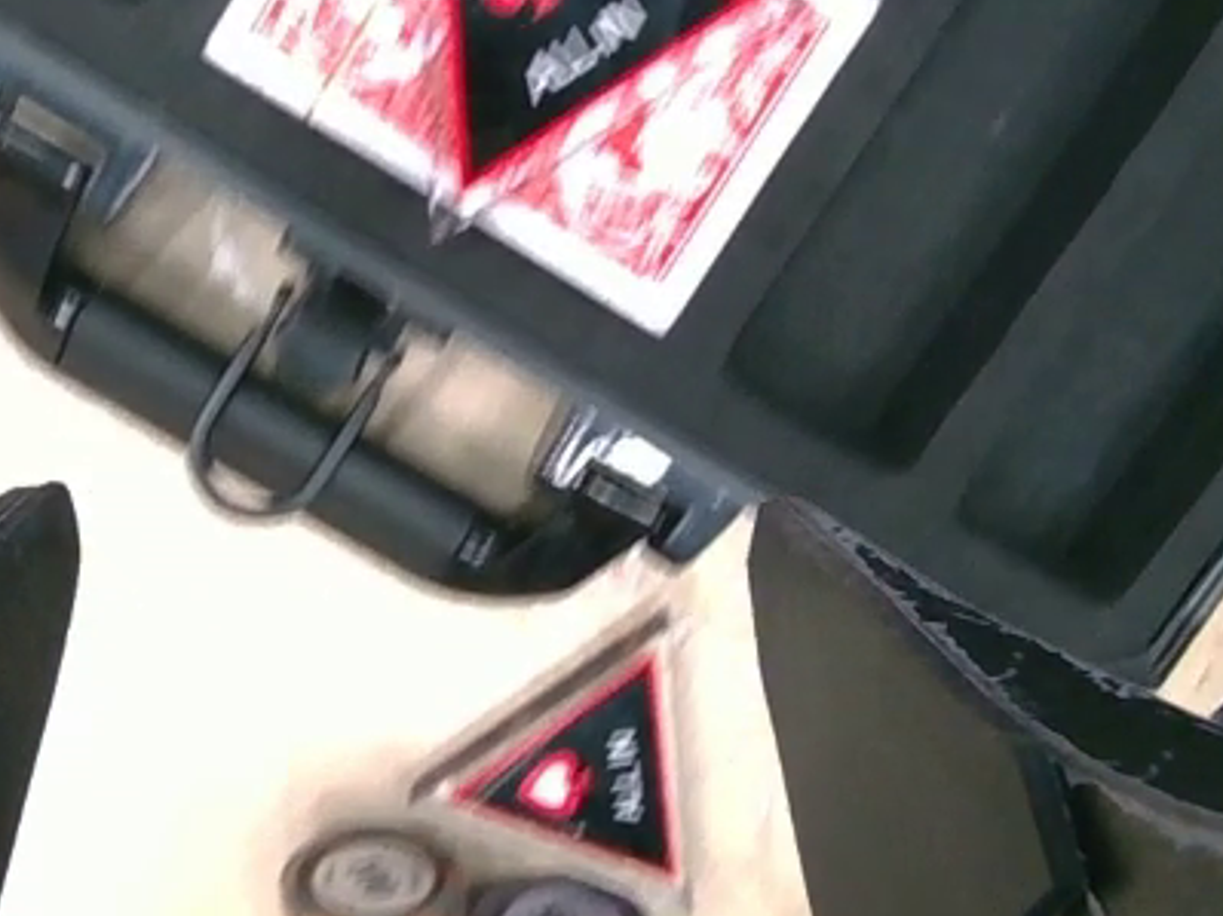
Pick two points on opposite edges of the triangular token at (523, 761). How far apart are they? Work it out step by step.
Physical span ≈ 5.3 cm
Endpoints: (438, 767), (673, 751)
Apparent span = √((673 − 438)² + (767 − 751)²) = 236 px
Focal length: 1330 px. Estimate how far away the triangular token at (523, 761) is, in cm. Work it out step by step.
Depth = focal length × physical span ÷ apparent span = 1330 × 5.3 ÷ 236 = 29.9 cm
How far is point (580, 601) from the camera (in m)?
0.297
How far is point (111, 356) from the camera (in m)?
0.260
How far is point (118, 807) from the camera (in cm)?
30.0
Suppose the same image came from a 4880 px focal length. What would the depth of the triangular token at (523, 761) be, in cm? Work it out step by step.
Depth = focal length × physical span ÷ apparent span = 4880 × 5.3 ÷ 236 = 109.6 cm
